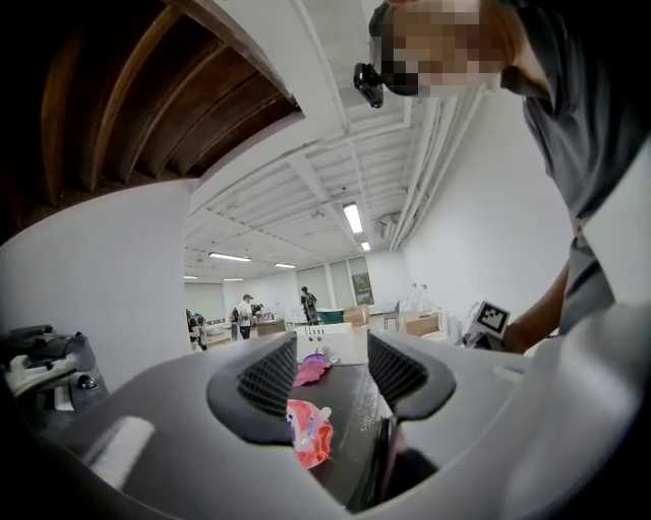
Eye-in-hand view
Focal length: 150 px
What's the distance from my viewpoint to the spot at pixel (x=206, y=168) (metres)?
1.150 metres
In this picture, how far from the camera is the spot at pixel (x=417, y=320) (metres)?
2.409 metres
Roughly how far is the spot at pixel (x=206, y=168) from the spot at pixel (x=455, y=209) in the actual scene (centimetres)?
290.8 centimetres
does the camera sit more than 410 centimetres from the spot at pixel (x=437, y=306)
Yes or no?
no
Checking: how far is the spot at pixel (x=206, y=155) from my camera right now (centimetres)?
102.1 centimetres
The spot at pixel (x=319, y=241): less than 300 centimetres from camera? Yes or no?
no
